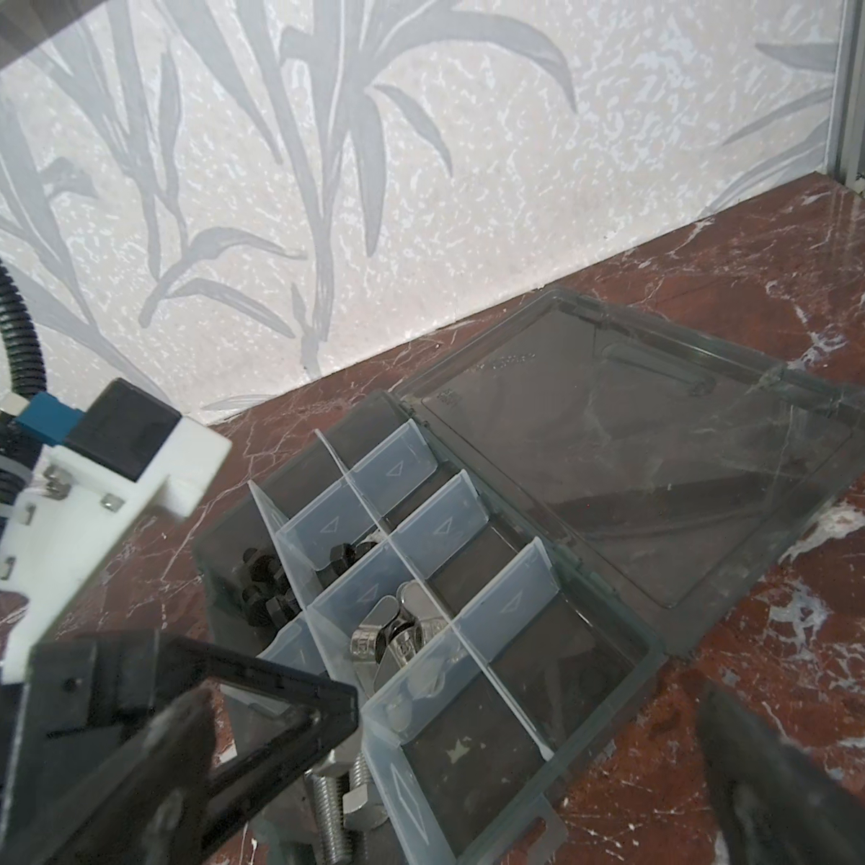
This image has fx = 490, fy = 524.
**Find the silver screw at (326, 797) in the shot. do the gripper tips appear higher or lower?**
In the shot, the gripper tips appear higher than the silver screw at (326, 797).

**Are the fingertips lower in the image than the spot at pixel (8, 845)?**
No.

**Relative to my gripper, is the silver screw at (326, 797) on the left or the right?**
From what I can see, left.

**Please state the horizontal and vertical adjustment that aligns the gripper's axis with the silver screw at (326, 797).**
It's 6.3 centimeters to the left and 18.7 centimeters down.

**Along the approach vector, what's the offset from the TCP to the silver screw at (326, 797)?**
8.8 centimeters along the approach axis.

